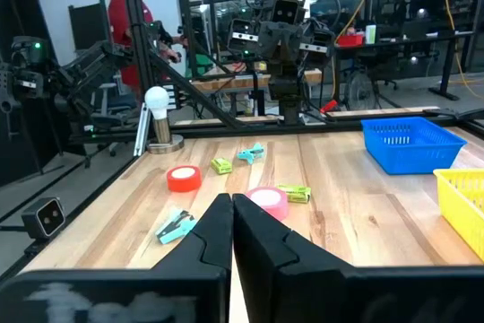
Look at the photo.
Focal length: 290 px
Prompt: Coming at the red tape roll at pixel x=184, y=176 from the side opposite the gripper: is that from the right or left in the image?
Response: left

Prompt: To back off from the red tape roll, should the gripper head left or right in the camera's view?
Response: right

